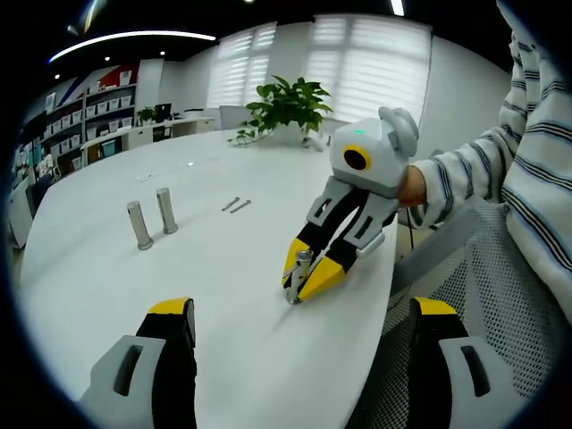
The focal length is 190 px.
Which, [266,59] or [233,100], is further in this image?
[233,100]

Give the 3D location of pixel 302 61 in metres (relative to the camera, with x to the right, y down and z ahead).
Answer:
(0.061, -2.307, 2.054)

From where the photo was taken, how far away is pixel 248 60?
2423 millimetres

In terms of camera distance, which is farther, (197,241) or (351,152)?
(197,241)

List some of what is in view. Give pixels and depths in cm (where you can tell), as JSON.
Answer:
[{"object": "striped sleeve", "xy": [527, 179]}, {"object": "potted plant", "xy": [286, 99], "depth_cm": 70.9}]

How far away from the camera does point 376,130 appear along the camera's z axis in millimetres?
138

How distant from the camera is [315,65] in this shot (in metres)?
2.01

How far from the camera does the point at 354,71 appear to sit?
1.81 metres

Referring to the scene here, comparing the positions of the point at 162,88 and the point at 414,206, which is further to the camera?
the point at 162,88

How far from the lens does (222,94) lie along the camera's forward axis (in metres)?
2.98

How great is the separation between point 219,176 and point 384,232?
0.40 metres

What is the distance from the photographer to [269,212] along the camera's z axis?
326mm

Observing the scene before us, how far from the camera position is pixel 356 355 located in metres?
0.14

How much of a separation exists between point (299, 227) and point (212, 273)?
15.5 centimetres

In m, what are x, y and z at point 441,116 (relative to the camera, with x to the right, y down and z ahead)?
(1.670, -1.196, 1.485)

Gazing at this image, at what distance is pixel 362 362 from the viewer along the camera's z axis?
0.13 meters

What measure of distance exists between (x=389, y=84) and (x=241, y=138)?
80.26 inches

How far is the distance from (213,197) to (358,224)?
0.28 meters
